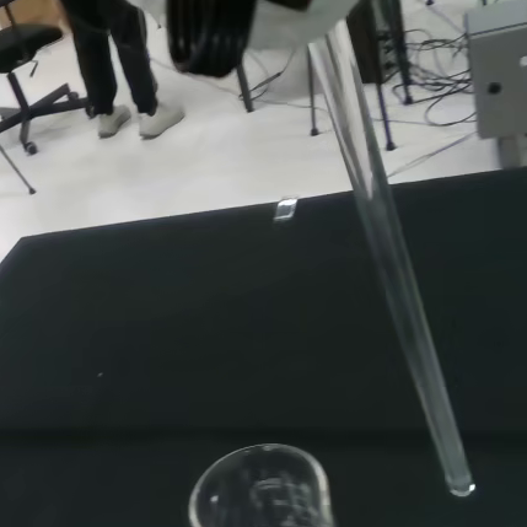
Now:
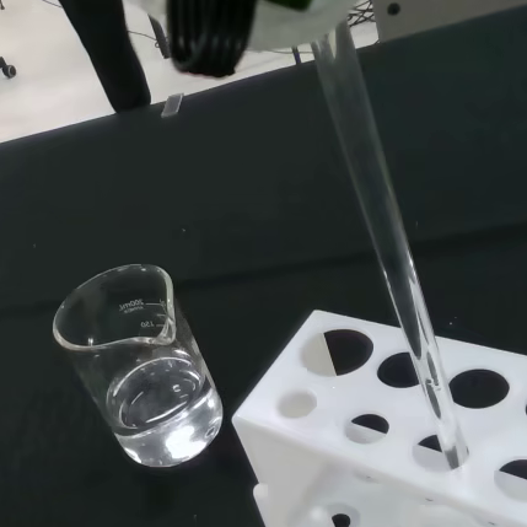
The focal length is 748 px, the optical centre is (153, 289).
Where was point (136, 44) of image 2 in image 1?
[218, 98]
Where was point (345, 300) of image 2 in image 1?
[497, 488]
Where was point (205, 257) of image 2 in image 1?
[329, 401]
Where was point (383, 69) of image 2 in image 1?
[523, 200]
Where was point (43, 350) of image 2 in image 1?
[150, 487]
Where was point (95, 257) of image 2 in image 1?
[205, 379]
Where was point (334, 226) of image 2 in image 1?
[478, 388]
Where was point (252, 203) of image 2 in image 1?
[380, 342]
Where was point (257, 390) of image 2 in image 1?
out of view
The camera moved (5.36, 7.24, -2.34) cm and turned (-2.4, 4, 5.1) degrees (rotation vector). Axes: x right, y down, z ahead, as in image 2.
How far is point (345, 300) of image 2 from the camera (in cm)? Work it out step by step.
Same point in image 1: (497, 488)
Lens distortion: small
Without the rotation = (497, 488) rotated by (2.4, -4, -5.1) degrees = (447, 422)
Parallax in y = 422 - 300 = 122 px
Pixels from centre = 422 - 289 = 133 px
Depth = (focal length · move down - pixels from centre · move ahead) / parallax = (748 · 7.24 - 133 · (-2.34)) / 122 = (5415.52 - (-311.22)) / 122 = 5726.74 / 122 = 46.9 cm
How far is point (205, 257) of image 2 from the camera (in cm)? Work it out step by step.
Same point in image 1: (329, 401)
Lens distortion: small
Without the rotation = (329, 401) rotated by (2.4, -4, -5.1) degrees = (282, 354)
Parallax in y = 354 - 257 = 97 px
Pixels from centre = 354 - 289 = 65 px
Depth = (focal length · move down - pixels from centre · move ahead) / parallax = (748 · 7.24 - 65 · (-2.34)) / 97 = (5415.52 - (-152.1)) / 97 = 5567.62 / 97 = 57.4 cm
